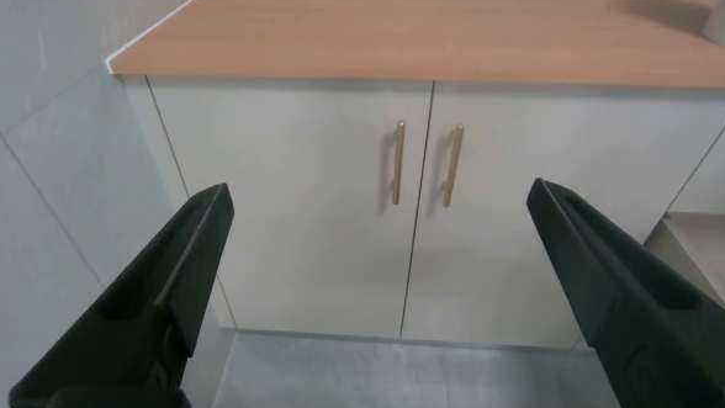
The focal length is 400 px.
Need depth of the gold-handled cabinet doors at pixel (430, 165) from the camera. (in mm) I'd say 590 millimeters.
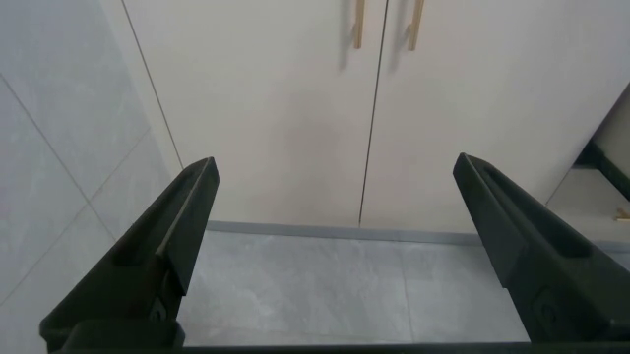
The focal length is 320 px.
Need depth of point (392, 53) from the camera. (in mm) I'd say 481 millimeters.
